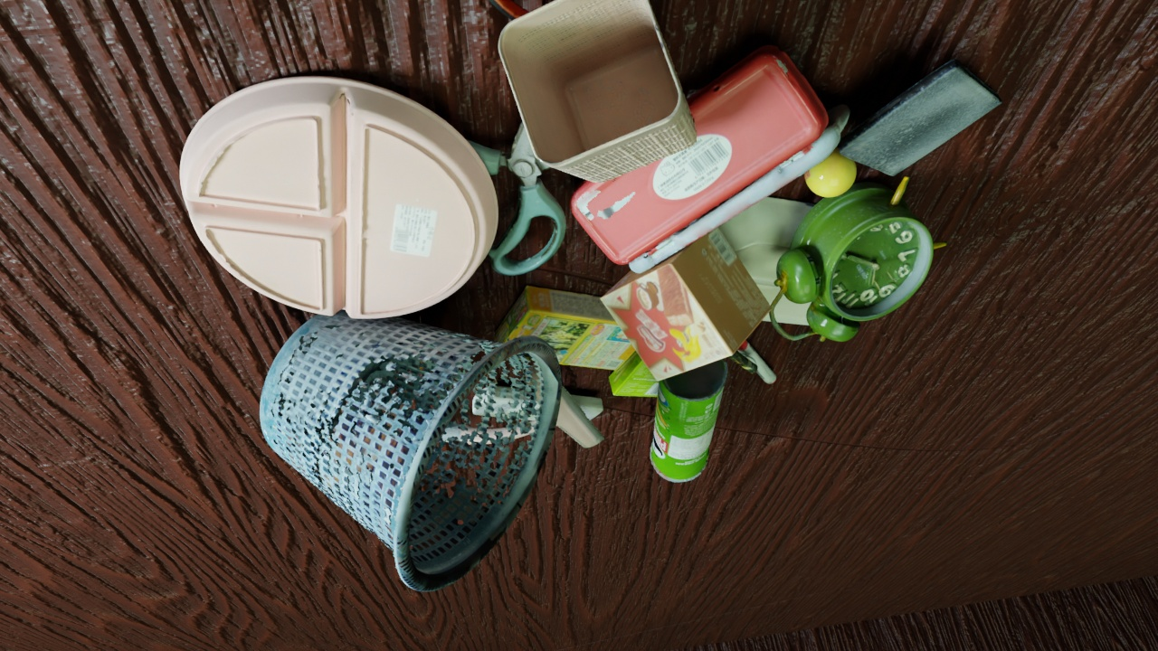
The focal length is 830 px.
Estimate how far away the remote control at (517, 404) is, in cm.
96.1
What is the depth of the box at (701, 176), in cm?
64.0
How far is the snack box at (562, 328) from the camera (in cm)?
82.7
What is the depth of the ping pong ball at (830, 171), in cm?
66.9
